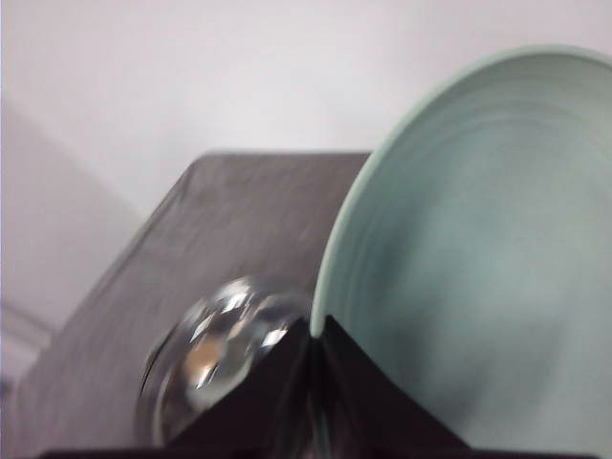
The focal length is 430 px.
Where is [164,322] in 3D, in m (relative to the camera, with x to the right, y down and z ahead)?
(-0.254, 0.161, 0.738)

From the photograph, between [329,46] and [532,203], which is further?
[329,46]

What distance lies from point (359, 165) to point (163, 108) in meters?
0.506

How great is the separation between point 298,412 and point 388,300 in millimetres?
65

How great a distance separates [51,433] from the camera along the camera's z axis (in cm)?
69.1

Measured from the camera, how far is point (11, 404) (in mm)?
774

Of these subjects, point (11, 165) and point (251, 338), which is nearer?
point (251, 338)

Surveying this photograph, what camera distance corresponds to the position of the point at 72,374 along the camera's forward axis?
75.5 cm

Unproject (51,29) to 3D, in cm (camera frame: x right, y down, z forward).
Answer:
(-56.7, -42.9, 93.2)

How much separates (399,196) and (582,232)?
0.284 ft

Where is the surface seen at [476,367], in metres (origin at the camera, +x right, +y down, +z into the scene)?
(0.063, 0.054, 0.168)

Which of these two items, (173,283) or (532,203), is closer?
(532,203)

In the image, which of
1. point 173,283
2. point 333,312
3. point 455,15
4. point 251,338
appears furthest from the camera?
point 173,283

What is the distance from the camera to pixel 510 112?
154 mm

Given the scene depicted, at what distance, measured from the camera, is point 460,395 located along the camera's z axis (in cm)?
16.5

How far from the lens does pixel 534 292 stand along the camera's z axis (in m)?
0.174

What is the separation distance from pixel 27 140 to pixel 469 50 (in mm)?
1292

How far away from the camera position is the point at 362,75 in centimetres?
67.1

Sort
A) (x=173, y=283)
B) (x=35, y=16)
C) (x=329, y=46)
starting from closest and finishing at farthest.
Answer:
1. (x=329, y=46)
2. (x=173, y=283)
3. (x=35, y=16)

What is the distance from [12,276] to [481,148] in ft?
5.198

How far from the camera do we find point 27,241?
1.368 meters

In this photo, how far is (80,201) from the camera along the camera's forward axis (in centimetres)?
145.9

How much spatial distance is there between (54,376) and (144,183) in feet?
2.463
